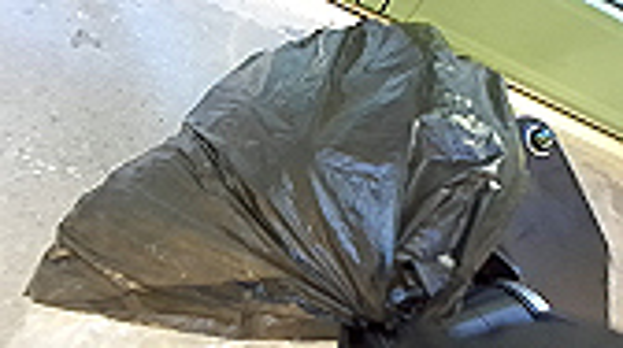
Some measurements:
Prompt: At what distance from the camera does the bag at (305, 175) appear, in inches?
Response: roughly 5 in

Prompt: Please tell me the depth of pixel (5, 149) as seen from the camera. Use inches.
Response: roughly 24 in

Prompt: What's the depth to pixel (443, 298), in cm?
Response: roughly 13 cm

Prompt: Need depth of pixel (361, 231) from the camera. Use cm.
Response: roughly 13 cm

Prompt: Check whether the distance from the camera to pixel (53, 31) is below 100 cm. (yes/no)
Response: yes

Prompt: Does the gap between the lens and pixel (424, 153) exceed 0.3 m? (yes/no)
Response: no

